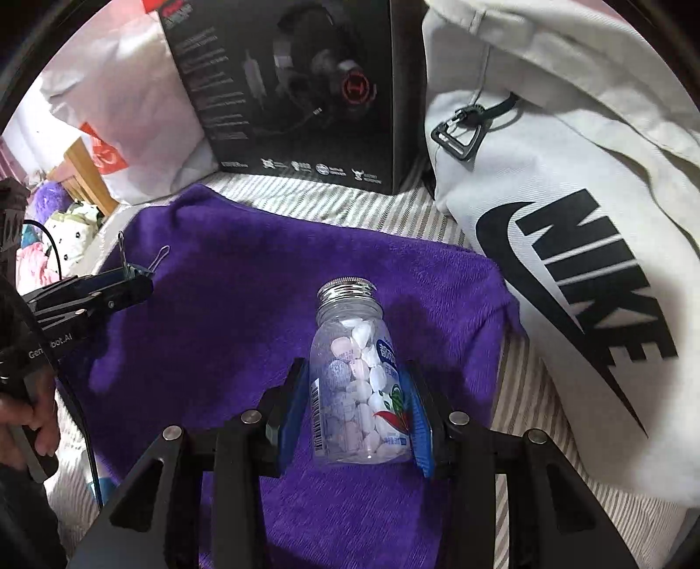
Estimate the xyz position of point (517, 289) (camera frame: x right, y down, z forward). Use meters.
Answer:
(0.085, -0.005, 0.124)

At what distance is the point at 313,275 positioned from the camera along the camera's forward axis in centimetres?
17.3

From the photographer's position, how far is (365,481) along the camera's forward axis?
0.386 ft

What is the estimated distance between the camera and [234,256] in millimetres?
188

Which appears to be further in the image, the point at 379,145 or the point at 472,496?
the point at 379,145

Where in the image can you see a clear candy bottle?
(357,385)

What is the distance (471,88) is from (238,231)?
0.18 metres

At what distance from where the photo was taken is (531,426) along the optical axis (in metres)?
0.12

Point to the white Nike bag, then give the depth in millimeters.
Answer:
(569,263), 90 millimeters

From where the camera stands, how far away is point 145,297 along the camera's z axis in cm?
15.3

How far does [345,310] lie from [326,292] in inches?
0.55

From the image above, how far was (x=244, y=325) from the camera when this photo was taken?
16.7 cm

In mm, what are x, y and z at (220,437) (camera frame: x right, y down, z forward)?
(-39, 40, 63)

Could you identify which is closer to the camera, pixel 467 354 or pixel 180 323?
pixel 467 354

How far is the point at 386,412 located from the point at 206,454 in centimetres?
6.3

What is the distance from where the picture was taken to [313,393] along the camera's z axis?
0.348 ft

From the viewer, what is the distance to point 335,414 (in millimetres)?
95

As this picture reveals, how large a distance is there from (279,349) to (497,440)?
0.13 metres

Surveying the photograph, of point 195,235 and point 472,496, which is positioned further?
point 195,235
